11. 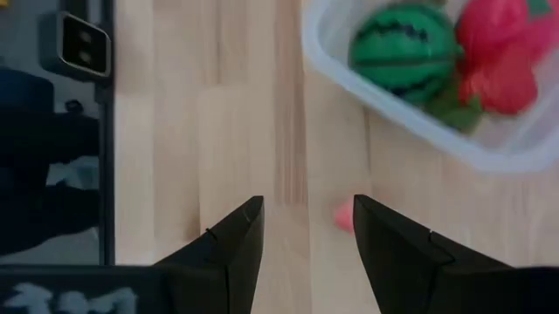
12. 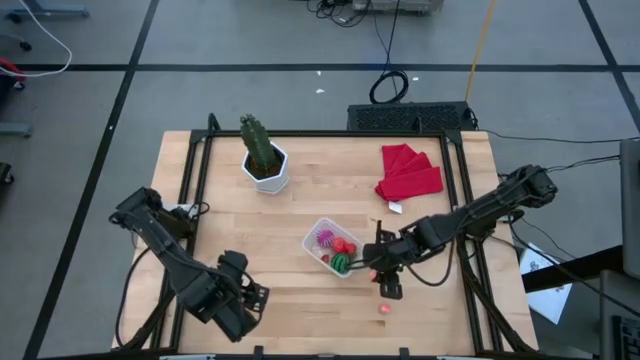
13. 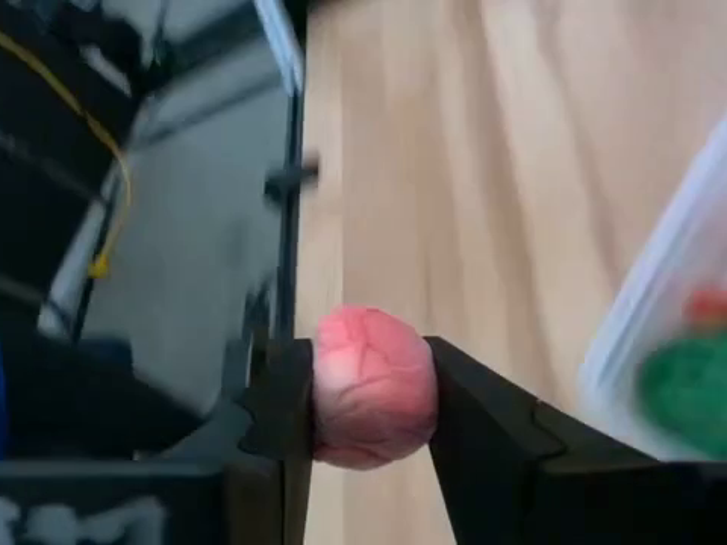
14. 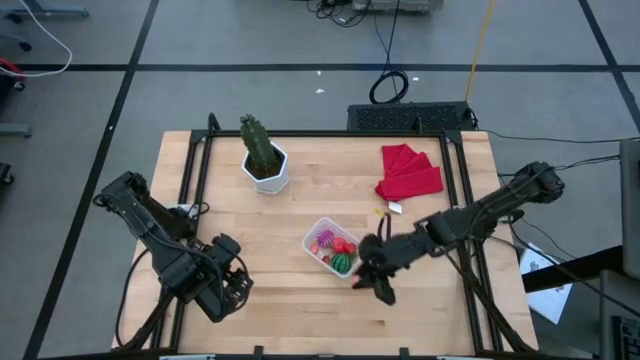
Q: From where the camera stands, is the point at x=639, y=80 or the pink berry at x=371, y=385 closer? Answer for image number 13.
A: The pink berry at x=371, y=385
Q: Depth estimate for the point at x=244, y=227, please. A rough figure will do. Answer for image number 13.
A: 43 cm
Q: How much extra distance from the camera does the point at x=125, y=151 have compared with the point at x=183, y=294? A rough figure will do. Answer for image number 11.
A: 21 cm
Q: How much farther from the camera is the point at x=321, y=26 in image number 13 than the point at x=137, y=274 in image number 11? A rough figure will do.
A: 45 cm
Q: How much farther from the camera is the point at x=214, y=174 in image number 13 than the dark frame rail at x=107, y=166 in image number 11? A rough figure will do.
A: 23 cm
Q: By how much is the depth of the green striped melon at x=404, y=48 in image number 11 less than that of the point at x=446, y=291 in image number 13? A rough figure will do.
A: 18 cm
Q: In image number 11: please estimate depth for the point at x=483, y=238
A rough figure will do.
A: 17 cm
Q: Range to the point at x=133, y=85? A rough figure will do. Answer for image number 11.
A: 25 cm
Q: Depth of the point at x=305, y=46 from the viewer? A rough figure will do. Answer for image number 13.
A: 48 cm
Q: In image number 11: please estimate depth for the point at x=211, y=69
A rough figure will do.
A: 23 cm
